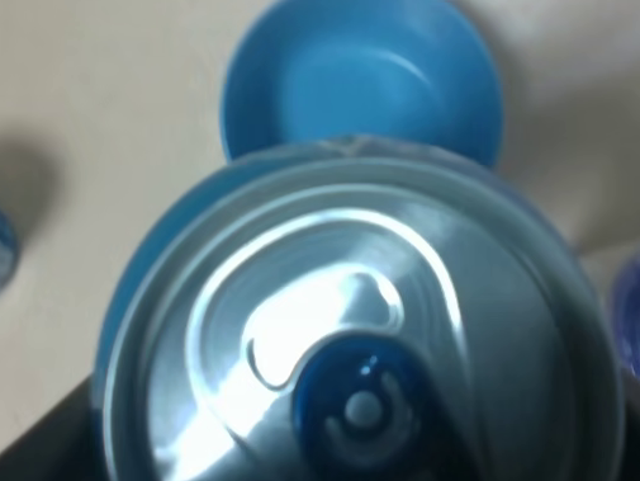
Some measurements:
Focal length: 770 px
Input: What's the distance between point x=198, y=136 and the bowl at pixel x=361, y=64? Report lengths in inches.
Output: 3.3 in
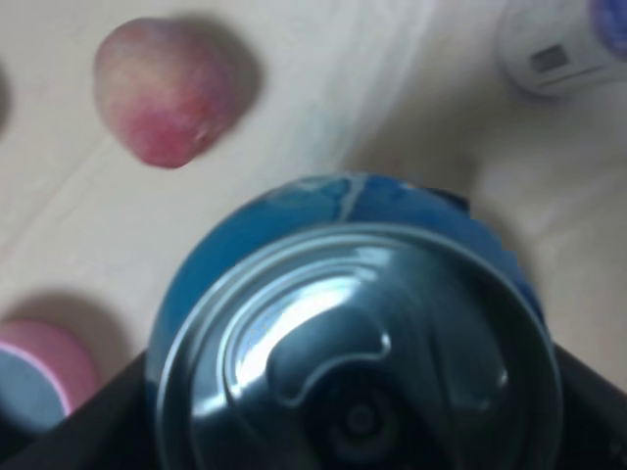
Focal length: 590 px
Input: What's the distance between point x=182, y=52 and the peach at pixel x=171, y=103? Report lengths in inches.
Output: 1.0 in
